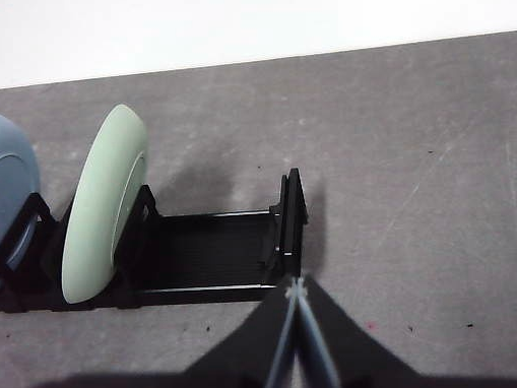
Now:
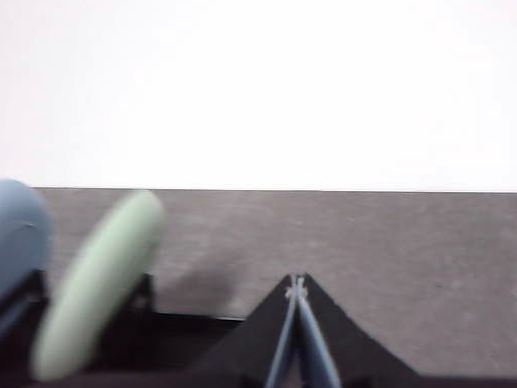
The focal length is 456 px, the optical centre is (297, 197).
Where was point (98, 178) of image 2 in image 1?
[62, 71]
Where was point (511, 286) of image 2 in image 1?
[502, 143]
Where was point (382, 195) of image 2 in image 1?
[368, 53]
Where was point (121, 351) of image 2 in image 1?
[137, 260]
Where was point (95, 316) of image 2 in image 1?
[106, 243]
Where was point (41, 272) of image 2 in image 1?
[36, 194]
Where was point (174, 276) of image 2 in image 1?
[170, 174]
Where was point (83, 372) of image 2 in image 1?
[107, 286]
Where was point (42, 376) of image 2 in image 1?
[70, 302]
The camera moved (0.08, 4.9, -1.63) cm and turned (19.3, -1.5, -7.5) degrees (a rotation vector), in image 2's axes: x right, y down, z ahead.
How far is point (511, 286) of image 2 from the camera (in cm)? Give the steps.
Same point in image 1: (502, 143)
Lens distortion: small
With the camera's turn undone = (502, 143) rotated by (-19.3, 1.5, 7.5) degrees = (518, 328)
Disparity in y = 328 - 286 = 42 px
Pixels from centre = 328 - 197 = 131 px
Depth = (focal length * move down - pixels from centre * move ahead) / disparity = (456 * 4.9 - 131 * (-1.63)) / 42 = (2234.4 - (-213.53)) / 42 = 2447.93 / 42 = 58.3 cm
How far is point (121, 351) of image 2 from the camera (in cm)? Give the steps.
Same point in image 1: (137, 260)
Lens distortion: small
With the camera's turn undone = (137, 260) rotated by (-19.3, 1.5, 7.5) degrees = (116, 405)
Disparity in y = 405 - 351 = 54 px
Pixels from centre = 405 - 197 = 208 px
Depth = (focal length * move down - pixels from centre * move ahead) / disparity = (456 * 4.9 - 208 * (-1.63)) / 54 = (2234.4 - (-339.04)) / 54 = 2573.44 / 54 = 47.7 cm
